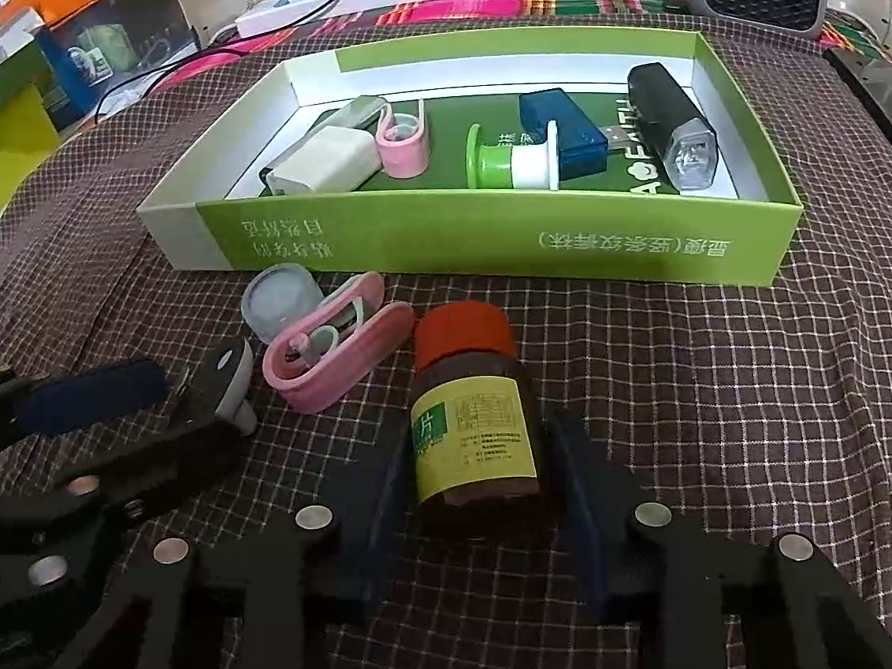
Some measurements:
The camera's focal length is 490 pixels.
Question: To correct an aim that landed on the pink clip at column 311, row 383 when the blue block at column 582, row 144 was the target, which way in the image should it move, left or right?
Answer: Right.

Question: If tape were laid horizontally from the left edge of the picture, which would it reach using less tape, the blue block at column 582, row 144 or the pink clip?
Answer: The pink clip.

